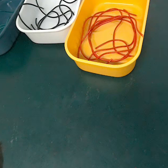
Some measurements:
The camera sees pixel (25, 6) at a depth of 471 millimeters.
The nearer to the camera, of pixel (16, 87) and pixel (83, 154), is pixel (83, 154).
The Euclidean distance from pixel (144, 22) to pixel (25, 6) measures 320 millimeters.
The real-world distance between pixel (94, 85) and pixel (83, 154) is approximately 127 millimeters.
